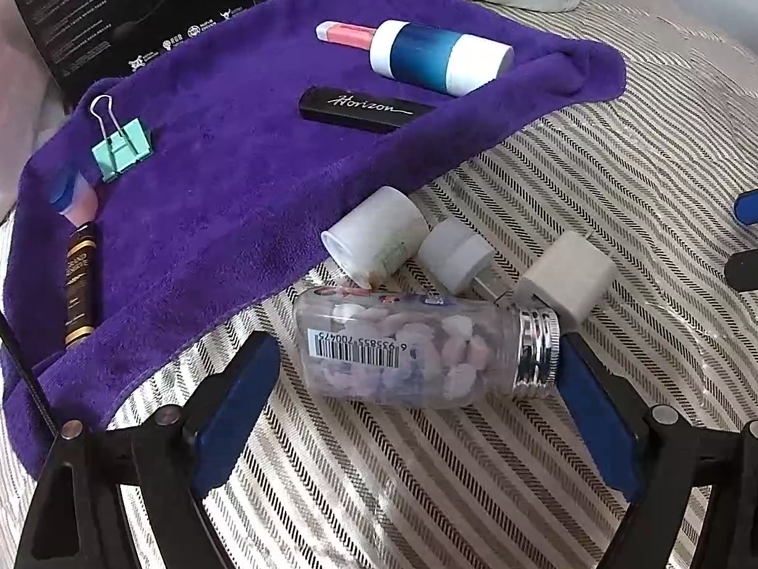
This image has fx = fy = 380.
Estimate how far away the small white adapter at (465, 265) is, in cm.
13.5
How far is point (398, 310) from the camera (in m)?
0.10
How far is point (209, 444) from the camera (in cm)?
6.3
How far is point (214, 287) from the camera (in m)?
0.12
